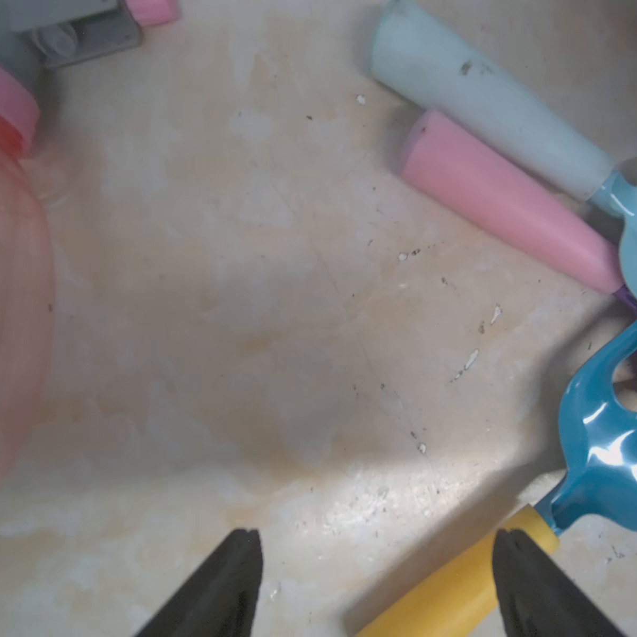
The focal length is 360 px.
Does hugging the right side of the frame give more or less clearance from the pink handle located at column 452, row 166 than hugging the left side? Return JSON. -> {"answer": "less"}
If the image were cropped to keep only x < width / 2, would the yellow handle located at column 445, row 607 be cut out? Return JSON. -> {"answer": "yes"}
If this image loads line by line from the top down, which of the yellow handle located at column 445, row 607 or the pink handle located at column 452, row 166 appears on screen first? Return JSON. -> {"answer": "the pink handle"}
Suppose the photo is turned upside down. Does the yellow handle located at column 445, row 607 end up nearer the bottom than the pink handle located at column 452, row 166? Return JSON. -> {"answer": "no"}
